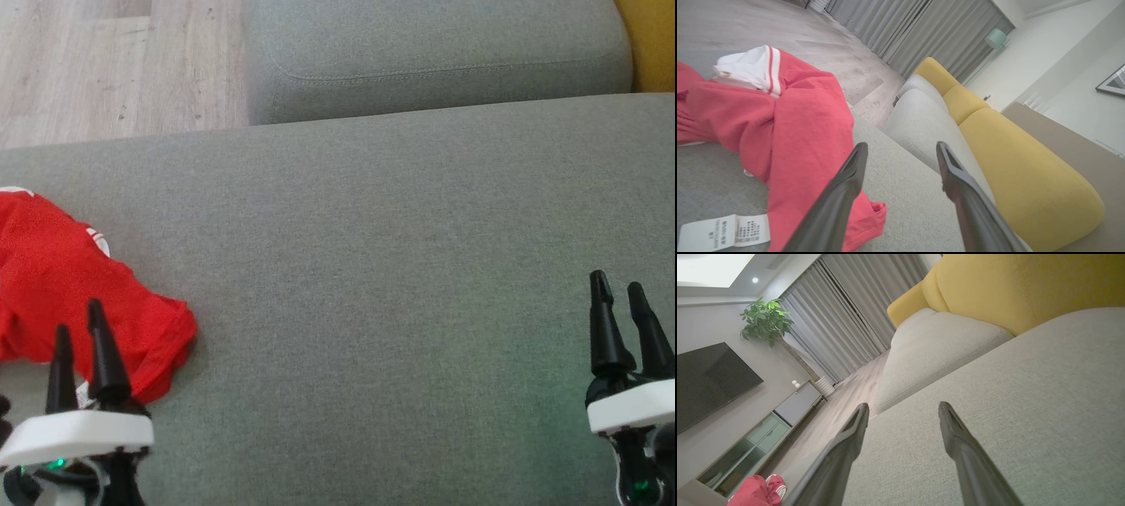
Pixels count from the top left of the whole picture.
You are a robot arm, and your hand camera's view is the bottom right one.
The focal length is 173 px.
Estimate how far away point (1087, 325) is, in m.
0.29
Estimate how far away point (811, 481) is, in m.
0.06
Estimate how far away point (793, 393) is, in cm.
254.5
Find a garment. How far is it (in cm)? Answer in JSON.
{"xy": [759, 492], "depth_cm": 38.2}
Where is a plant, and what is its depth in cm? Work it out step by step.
Location: (764, 318)
Endpoints: (745, 338), (781, 308)
Apparent size = sqrt((781 - 745)**2 + (338 - 308)**2) = 47 px
Actual size ~ 76.9 cm
Distance from the camera = focal length * actual size / apparent size = 173 * 76.9 / 47 = 283.1 cm
